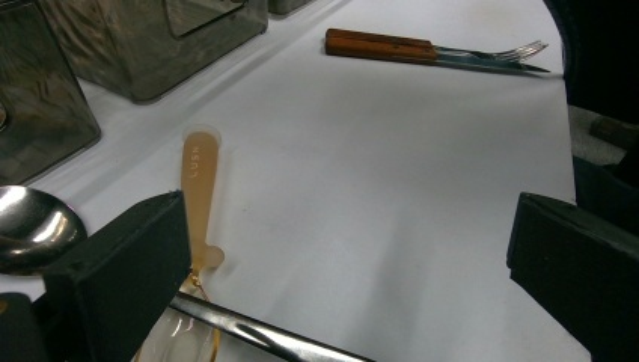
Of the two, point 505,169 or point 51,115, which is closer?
point 51,115

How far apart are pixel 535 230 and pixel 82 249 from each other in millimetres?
93

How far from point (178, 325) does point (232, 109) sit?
139 mm

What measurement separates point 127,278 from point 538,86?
0.337m

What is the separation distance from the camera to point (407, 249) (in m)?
0.161

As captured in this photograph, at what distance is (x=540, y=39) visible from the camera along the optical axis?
357mm

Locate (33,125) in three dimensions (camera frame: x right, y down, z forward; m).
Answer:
(-0.135, -0.026, 0.153)

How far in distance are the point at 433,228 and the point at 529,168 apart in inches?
3.70

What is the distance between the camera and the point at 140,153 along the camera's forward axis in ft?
0.603

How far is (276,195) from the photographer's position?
0.174 meters

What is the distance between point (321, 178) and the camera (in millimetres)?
186

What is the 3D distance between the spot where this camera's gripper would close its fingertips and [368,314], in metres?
0.055

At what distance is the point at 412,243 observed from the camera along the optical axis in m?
0.164

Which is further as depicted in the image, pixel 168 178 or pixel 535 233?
pixel 168 178

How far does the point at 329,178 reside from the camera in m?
0.187

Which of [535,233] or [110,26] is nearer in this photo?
[535,233]

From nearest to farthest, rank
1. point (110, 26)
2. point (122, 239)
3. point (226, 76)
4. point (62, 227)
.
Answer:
point (122, 239)
point (62, 227)
point (110, 26)
point (226, 76)

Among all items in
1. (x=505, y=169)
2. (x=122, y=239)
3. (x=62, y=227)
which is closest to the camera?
(x=122, y=239)

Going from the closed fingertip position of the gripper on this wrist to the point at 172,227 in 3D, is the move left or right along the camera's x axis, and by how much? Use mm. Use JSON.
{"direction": "left", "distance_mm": 45}

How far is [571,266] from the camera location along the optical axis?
0.212 feet

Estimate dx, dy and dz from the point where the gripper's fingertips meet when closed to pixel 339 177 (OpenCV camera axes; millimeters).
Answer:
(2, -10, 75)

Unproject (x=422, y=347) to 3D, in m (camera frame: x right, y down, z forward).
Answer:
(0.041, 0.067, 0.131)

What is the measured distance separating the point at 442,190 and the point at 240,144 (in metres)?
0.123

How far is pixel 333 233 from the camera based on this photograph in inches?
6.40

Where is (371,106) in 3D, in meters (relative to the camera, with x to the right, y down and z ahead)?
(0.038, -0.055, 0.239)

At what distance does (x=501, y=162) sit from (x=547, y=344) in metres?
0.113

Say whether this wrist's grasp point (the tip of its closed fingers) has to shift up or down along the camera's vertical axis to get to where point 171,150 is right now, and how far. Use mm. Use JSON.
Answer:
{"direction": "up", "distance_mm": 25}
